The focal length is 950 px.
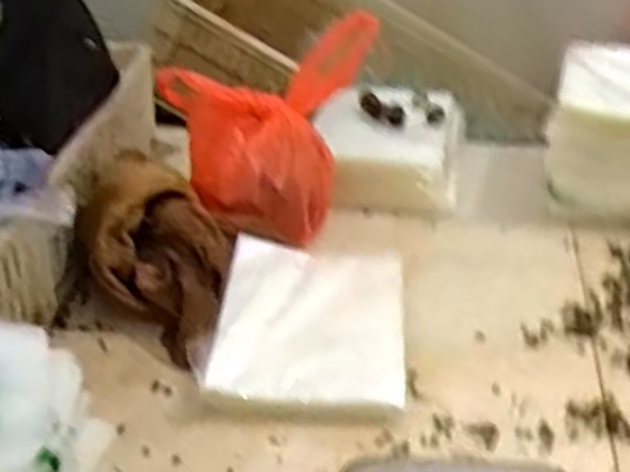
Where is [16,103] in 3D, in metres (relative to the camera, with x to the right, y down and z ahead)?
(-0.245, -0.109, 0.793)

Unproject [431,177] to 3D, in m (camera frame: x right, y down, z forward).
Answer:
(0.122, -0.062, 0.997)

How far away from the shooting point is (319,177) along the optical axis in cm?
93.9

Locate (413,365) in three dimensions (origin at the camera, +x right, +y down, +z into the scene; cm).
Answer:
(7.8, 10.2, 75.2)

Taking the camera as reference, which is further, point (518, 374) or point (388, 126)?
point (388, 126)

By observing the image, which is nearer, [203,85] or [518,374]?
[518,374]

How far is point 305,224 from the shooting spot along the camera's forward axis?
3.010 ft

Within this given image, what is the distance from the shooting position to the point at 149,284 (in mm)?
815

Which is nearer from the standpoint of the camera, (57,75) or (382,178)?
(57,75)

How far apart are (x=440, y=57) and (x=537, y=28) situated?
0.44 meters

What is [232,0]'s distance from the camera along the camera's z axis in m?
1.55

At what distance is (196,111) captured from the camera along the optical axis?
2.971ft

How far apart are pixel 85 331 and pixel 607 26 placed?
1.49 metres

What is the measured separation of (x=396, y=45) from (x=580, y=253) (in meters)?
0.71

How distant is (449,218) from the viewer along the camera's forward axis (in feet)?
3.24

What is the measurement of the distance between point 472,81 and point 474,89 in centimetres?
1.3

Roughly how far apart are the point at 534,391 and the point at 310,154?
13.05 inches

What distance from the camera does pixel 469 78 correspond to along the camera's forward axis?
1619mm

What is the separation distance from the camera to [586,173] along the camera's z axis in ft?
3.15

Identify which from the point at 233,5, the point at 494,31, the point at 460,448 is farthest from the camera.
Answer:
the point at 494,31

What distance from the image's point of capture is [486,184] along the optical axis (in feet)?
3.43

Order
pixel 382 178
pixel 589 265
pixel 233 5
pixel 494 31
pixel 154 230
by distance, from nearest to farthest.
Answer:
pixel 154 230 < pixel 589 265 < pixel 382 178 < pixel 233 5 < pixel 494 31

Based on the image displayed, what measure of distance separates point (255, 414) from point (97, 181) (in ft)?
1.04
